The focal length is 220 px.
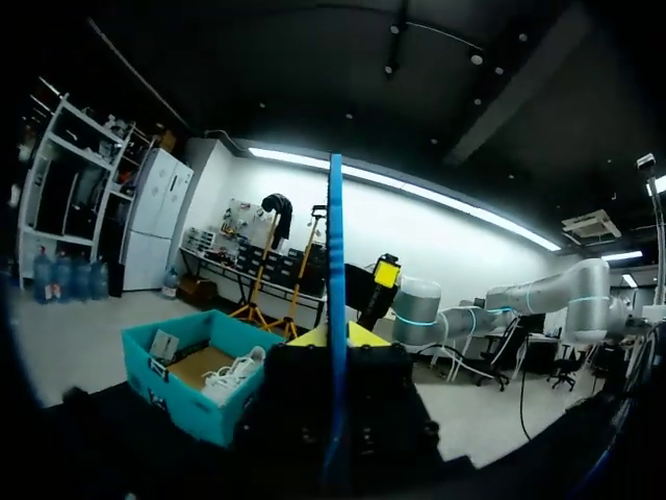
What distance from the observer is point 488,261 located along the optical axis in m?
3.010

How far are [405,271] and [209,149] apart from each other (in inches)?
141.57

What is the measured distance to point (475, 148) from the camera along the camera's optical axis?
2330 millimetres

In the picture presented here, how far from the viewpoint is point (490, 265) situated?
9.856ft

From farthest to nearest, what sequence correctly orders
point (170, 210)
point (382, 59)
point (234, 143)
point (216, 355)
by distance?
point (234, 143) → point (170, 210) → point (382, 59) → point (216, 355)

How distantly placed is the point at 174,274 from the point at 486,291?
15.987 ft

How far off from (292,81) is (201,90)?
170.6 cm

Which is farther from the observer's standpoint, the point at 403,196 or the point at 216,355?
the point at 403,196

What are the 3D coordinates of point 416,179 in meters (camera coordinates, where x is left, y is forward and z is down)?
(-1.107, 2.860, -0.919)

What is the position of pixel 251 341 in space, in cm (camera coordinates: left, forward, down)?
(28.5, 62.9, 31.5)

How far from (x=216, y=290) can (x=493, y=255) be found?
460.1cm

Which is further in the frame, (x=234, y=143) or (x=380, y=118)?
(x=234, y=143)

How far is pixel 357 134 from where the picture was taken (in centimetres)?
315.6

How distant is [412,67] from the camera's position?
177.3 centimetres

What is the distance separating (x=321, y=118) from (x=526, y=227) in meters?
3.943

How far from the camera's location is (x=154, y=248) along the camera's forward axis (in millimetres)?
2244

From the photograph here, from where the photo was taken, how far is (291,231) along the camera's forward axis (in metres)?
3.208

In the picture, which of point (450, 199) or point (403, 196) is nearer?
point (450, 199)

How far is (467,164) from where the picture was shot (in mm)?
3001

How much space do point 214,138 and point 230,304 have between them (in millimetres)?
2765

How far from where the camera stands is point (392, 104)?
2.528 m

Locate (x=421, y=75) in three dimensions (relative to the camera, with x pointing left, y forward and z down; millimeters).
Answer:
(-977, 1851, -1976)

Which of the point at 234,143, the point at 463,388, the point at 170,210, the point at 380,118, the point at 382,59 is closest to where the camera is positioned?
the point at 382,59
